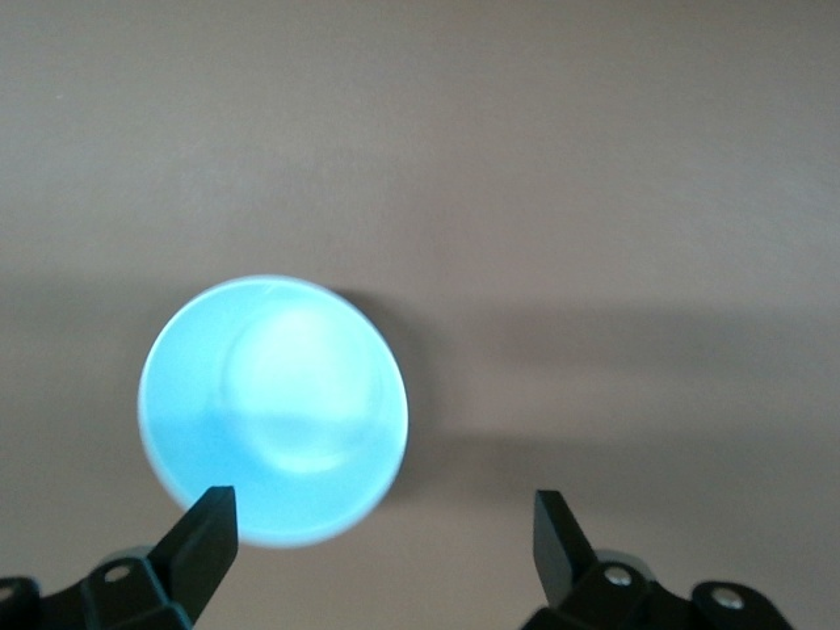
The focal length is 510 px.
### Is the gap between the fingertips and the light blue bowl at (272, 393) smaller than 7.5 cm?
No.

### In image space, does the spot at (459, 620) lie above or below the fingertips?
Below.

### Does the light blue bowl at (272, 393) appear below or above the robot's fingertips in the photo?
Above.

